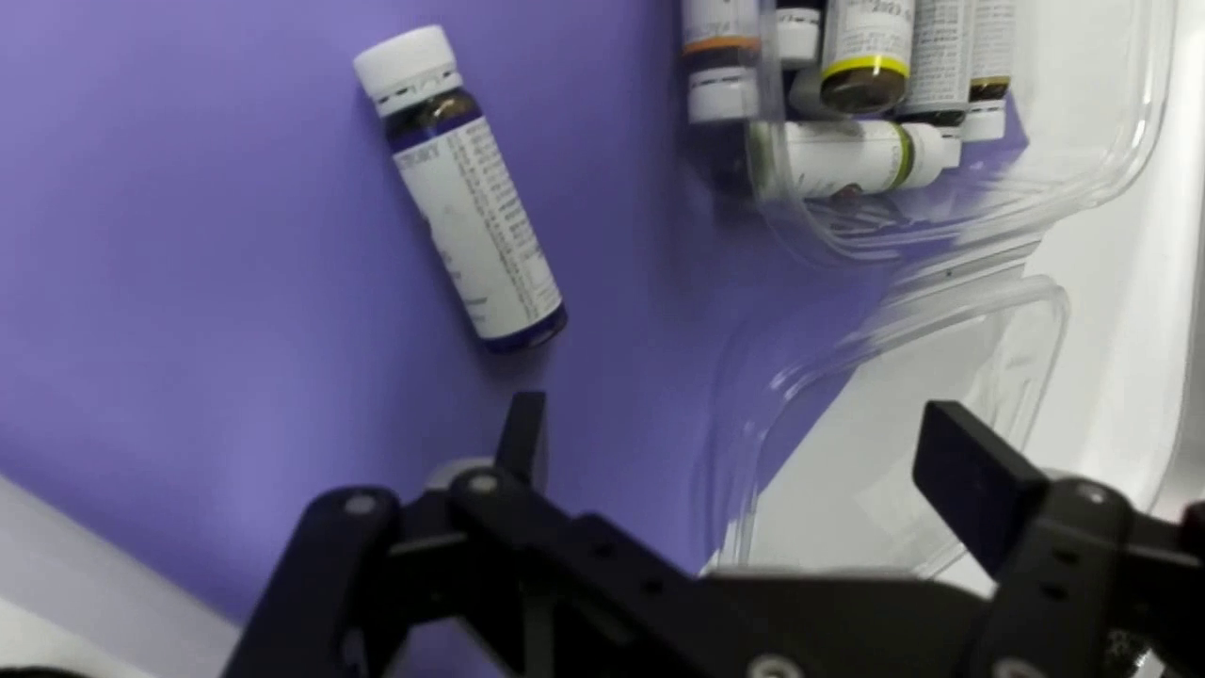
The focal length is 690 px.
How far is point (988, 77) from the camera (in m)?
0.25
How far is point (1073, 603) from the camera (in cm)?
8.3
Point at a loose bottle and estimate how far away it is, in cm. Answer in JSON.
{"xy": [481, 230], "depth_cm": 16.4}
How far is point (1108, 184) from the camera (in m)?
0.35
